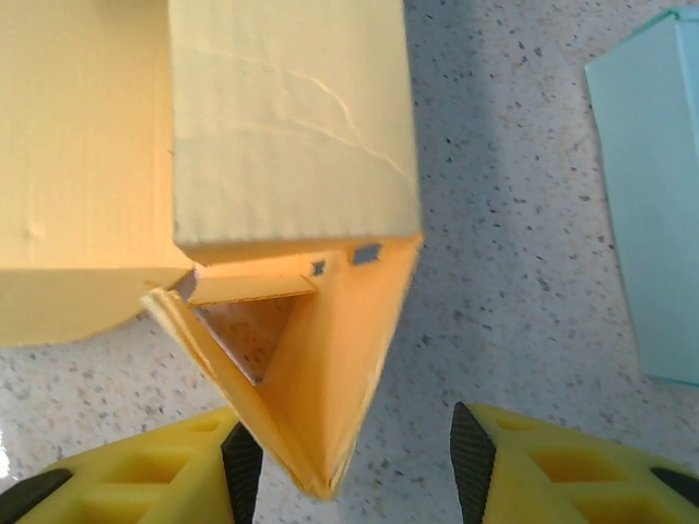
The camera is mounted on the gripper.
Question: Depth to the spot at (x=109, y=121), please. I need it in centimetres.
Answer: 15.1

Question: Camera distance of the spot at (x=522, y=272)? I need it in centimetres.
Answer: 18.7

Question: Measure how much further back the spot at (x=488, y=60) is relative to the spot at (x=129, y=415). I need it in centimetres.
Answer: 4.5

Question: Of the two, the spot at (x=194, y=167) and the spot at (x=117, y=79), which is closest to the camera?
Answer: spot at (x=194, y=167)

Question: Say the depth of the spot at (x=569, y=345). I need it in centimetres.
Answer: 19.0

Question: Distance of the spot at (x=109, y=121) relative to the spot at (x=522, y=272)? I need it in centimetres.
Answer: 17.4

